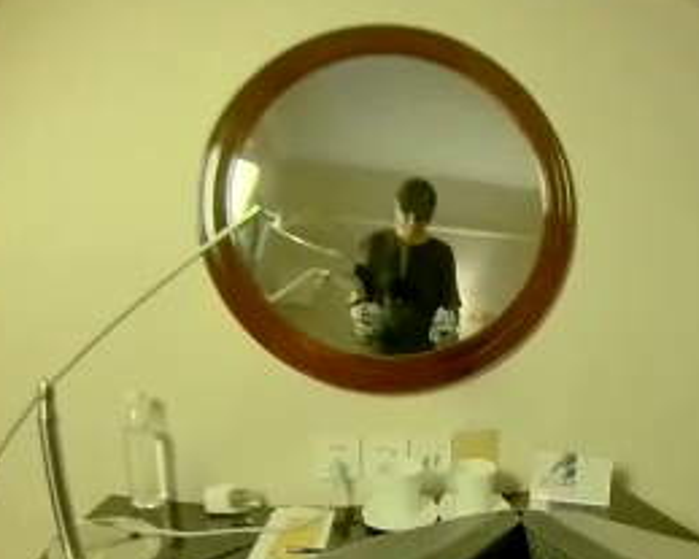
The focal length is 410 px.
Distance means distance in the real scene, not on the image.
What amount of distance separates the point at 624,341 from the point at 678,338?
7.13 inches

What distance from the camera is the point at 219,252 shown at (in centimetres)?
84.5

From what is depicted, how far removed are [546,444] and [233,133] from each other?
3.121 ft

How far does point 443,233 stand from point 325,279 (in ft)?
0.85

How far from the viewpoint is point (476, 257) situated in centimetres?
83.8

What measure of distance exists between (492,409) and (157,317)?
0.71m

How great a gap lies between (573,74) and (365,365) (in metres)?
0.87

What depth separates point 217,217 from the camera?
2.805ft

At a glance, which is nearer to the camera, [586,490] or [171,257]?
[586,490]

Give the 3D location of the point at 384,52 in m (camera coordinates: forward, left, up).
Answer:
(0.879, -0.051, 0.509)

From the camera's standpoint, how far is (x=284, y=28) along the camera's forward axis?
2.950ft

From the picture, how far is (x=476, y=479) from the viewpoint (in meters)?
0.68

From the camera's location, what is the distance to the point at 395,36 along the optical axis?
87.8 centimetres

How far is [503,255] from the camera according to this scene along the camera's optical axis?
83.5 centimetres

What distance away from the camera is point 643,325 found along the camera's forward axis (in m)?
0.81

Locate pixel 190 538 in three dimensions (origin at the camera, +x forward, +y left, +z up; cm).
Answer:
(66.7, 30.4, -43.1)

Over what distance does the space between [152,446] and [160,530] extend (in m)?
0.22

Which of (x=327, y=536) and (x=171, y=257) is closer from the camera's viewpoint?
(x=327, y=536)

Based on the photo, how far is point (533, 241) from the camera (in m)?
0.84

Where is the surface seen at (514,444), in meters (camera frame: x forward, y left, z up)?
(0.800, -0.340, -0.367)

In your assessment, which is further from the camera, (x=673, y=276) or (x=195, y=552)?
(x=673, y=276)
